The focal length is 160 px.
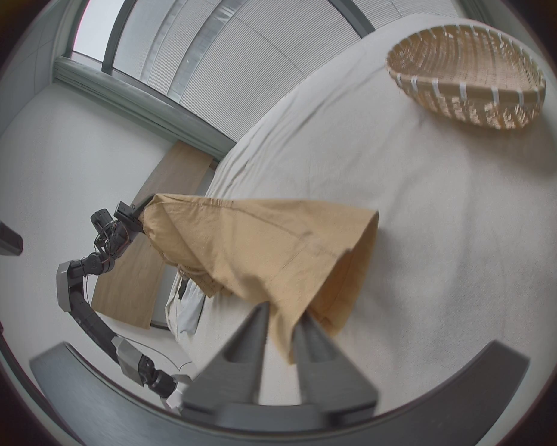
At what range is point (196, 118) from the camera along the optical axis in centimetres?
113.3

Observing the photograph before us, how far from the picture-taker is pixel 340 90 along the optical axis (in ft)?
1.17

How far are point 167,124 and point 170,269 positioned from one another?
1203 millimetres

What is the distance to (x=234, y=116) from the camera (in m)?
1.18

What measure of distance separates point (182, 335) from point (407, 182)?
0.82 m

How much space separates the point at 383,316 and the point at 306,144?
1.263ft

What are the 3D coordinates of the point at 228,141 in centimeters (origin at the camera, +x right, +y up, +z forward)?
(-46.4, 75.6, 130.6)

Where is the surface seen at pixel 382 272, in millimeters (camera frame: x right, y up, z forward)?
(110, -53, 141)

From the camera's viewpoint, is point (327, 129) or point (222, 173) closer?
point (327, 129)

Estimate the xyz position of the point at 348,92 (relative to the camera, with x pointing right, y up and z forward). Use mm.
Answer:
(193, 356, 326)

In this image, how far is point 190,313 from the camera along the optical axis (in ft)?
1.37

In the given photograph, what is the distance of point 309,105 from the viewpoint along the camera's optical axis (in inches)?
18.50

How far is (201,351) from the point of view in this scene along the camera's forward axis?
340mm

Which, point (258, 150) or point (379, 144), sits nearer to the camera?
point (379, 144)

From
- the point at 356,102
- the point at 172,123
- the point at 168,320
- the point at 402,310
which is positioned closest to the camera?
the point at 402,310

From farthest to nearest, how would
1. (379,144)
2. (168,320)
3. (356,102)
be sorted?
(168,320) > (356,102) > (379,144)

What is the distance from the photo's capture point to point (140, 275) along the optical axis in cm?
73.9

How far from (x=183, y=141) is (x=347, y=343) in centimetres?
172.6

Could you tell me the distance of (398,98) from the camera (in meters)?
0.20

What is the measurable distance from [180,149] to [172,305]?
1279 mm

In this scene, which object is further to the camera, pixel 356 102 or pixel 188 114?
pixel 188 114

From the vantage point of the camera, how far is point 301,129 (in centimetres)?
42.8

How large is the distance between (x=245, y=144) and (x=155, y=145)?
0.93m
